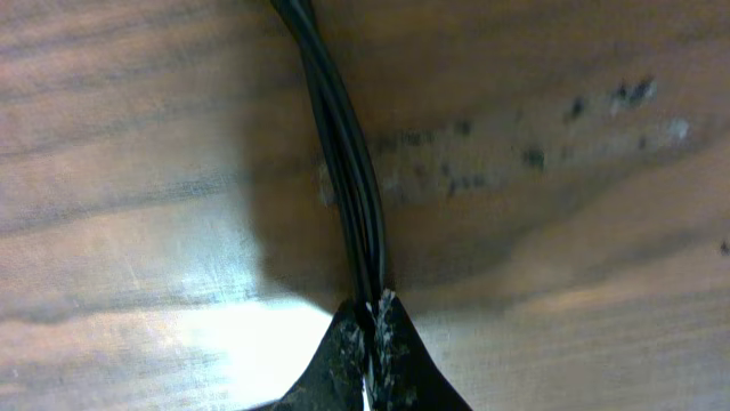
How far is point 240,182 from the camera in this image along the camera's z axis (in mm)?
86

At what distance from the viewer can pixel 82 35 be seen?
76 millimetres

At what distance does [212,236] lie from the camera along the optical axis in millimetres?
91

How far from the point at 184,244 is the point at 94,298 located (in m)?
0.03

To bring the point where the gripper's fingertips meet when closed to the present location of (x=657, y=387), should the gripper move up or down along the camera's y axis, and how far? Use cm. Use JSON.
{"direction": "down", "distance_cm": 1.9}

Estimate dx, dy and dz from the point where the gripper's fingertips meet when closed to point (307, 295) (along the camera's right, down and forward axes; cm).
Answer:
(-1.4, -1.1, 0.1)

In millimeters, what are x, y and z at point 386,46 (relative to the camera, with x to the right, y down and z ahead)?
(5, -33, 77)

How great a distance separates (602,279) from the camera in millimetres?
95

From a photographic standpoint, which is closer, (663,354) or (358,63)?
(358,63)

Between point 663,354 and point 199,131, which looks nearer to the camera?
point 199,131

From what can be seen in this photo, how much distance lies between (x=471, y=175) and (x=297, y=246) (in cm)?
4.5

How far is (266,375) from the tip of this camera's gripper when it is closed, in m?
0.03

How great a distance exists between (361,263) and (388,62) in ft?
0.15

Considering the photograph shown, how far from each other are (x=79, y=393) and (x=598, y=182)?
5.95 inches

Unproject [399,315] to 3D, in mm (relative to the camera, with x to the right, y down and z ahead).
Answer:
(9, 26, 87)

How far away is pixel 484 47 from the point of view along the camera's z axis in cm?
7.7

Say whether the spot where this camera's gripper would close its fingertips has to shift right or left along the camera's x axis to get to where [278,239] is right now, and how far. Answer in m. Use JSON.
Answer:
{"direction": "left", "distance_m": 0.020}

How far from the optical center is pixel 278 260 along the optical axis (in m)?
0.09

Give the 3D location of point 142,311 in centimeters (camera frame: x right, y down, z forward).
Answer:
(-5.8, 2.8, 9.7)

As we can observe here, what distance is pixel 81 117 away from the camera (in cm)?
8.1

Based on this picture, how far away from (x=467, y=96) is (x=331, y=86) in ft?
0.10

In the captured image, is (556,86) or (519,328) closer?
(556,86)

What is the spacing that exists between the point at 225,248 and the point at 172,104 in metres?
0.04

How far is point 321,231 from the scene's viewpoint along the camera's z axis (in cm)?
9.0

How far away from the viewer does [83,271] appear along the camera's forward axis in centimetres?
9.3
